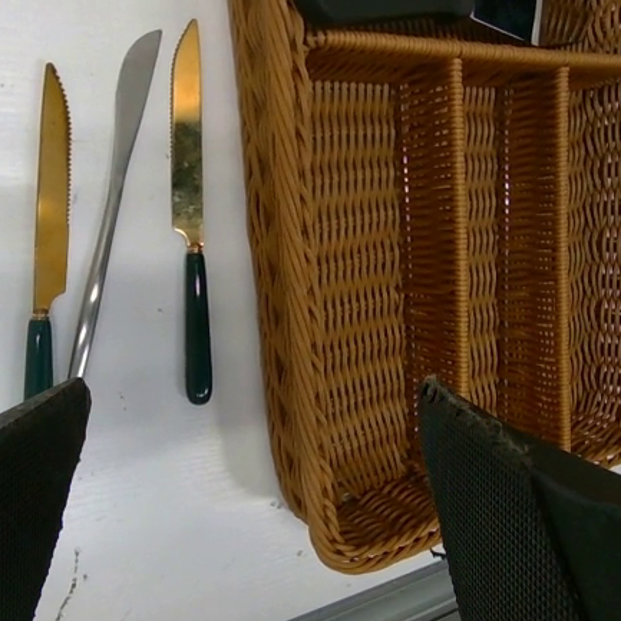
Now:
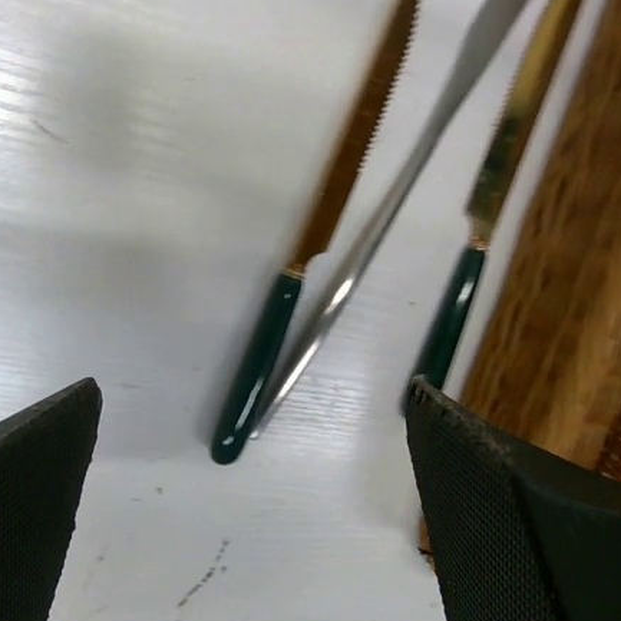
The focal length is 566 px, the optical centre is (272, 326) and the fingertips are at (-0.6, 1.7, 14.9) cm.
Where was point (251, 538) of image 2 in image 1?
[100, 542]
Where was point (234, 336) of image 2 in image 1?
[11, 378]
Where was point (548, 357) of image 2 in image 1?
[286, 334]
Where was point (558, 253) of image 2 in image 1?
[270, 251]
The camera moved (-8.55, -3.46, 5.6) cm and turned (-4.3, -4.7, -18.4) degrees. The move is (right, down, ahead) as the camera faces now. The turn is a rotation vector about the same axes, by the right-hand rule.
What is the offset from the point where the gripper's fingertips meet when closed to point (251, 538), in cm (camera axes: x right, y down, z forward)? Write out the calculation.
Same point in image 1: (100, 542)
Lens distortion: small
Corrected for the turn = (100, 542) rotated by (4.3, 4.7, 18.4) degrees = (102, 436)
Shift in x = 102 - 251 = -149 px
Pixels from centre = 102 - 272 = -170 px
Depth = (focal length × move right - pixels from centre × move ahead) / shift = (566 × (-8.55) - (-170) × 5.6) / (-149) = (-4839.3 - (-952)) / (-149) = -3887.3 / (-149) = 26.1 cm
Right of the camera = (x - centre x) × depth / focal length = (251 - 272) × 26.1 / 566 = -1.0 cm
Down from the camera = (y - centre y) × depth / focal length = (538 - 326) × 26.1 / 566 = 9.8 cm
Offset = (right, down, depth) - fingertips = (-1.0, 9.8, 26.1) - (-0.6, 1.7, 14.9) = (-0.4, 8.1, 11.2) cm
Is that point where the fingertips would close? no
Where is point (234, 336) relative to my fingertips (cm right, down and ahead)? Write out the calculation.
Same point in image 1: (11, 378)
Lens distortion: small
Corrected for the turn = (11, 378) rotated by (4.3, 4.7, 18.4) degrees = (68, 260)
Shift in x = 68 - 234 = -166 px
Pixels from centre = 68 - 272 = -204 px
Depth = (focal length × move right - pixels from centre × move ahead) / shift = (566 × (-8.55) - (-204) × 5.6) / (-166) = (-4839.3 - (-1142.4)) / (-166) = -3696.9 / (-166) = 22.3 cm
Right of the camera = (x - centre x) × depth / focal length = (234 - 272) × 22.3 / 566 = -1.5 cm
Down from the camera = (y - centre y) × depth / focal length = (336 - 326) × 22.3 / 566 = 0.4 cm
Offset = (right, down, depth) - fingertips = (-1.5, 0.4, 22.3) - (-0.6, 1.7, 14.9) = (-0.9, -1.3, 7.4) cm
Is that point where the fingertips would close? no
